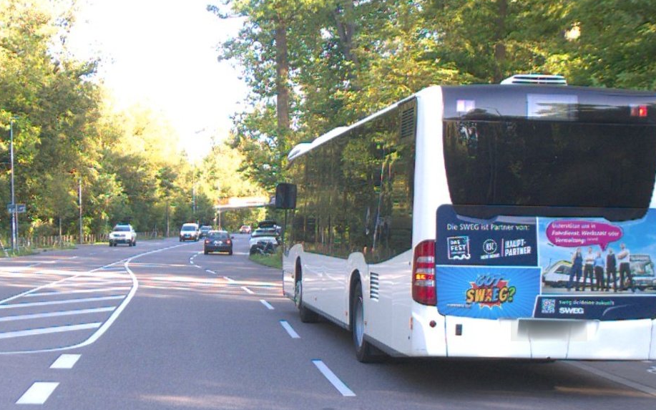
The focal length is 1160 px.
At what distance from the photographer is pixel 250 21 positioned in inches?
2052

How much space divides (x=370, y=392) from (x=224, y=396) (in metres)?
1.53

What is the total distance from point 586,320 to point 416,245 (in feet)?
5.65

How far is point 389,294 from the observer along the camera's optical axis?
12614 millimetres

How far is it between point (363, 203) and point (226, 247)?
54.5m

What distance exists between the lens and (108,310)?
2281 cm

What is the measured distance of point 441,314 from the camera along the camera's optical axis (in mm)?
10316

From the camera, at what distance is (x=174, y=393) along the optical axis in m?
11.4

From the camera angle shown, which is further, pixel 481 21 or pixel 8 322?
pixel 481 21

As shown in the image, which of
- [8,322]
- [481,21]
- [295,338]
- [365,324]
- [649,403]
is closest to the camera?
[649,403]

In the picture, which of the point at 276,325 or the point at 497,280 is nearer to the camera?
the point at 497,280

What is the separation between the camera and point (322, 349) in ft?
52.9

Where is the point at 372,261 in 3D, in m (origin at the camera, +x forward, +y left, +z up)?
(13.45, -0.51, -0.62)

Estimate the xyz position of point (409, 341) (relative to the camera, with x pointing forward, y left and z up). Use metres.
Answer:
(11.47, -0.79, -1.28)

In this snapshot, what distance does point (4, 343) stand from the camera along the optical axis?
16139 millimetres

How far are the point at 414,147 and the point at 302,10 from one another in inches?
1688

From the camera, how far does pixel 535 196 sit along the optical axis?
33.9ft

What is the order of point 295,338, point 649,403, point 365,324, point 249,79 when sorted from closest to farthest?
point 649,403 < point 365,324 < point 295,338 < point 249,79

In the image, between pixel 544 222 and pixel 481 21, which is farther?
pixel 481 21

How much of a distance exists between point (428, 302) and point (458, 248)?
698 millimetres

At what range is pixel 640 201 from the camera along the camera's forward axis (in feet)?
34.6

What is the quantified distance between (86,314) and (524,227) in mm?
13077

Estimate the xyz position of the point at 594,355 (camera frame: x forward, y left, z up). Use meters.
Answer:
(10.43, -2.33, -1.26)
